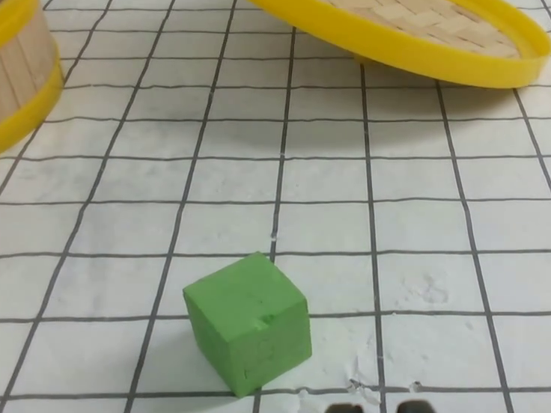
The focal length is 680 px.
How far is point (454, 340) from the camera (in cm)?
28.1
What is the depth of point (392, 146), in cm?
38.9
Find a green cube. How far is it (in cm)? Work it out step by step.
Position in the image: (248, 309)
Edge pixels: (221, 269), (281, 373)
Apparent span = √((281 − 221)² + (373 − 269)²) = 120 px
Physical span ≈ 4.6 cm
Distance from the camera = focal length × physical span / apparent span = 680 × 4.6 / 120 = 26.1 cm
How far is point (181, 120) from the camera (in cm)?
40.9
